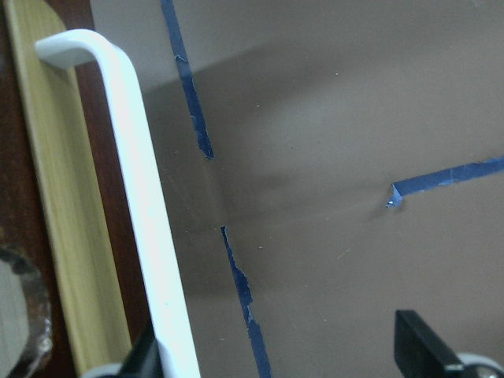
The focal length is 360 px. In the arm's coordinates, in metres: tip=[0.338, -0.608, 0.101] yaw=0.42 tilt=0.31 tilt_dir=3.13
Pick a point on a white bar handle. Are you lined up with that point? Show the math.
White bar handle: at (68, 49)
Spot straight below the gripper: (311, 276)
Gap right in the picture ~ -0.076 m
Gap up in the picture ~ 0.115 m
Picture right, in the arm's axes = (cos(yaw), sin(yaw)) = (cos(0.42), sin(0.42)) = (0.913, 0.408)
Picture up, in the arm's axes = (-sin(yaw), cos(yaw)) = (-0.408, 0.913)
Move = gap right * picture right + gap up * picture up = -0.076 * (0.913, 0.408) + 0.115 * (-0.408, 0.913) = (-0.116, 0.074) m
Goal = tip + move = (0.338, -0.608) + (-0.116, 0.074) = (0.222, -0.534) m
Length of the move = sqrt((-0.116)**2 + 0.074**2) = 0.138 m
Lined up (within 0.02 m)? 0.138 >= 0.02, so no
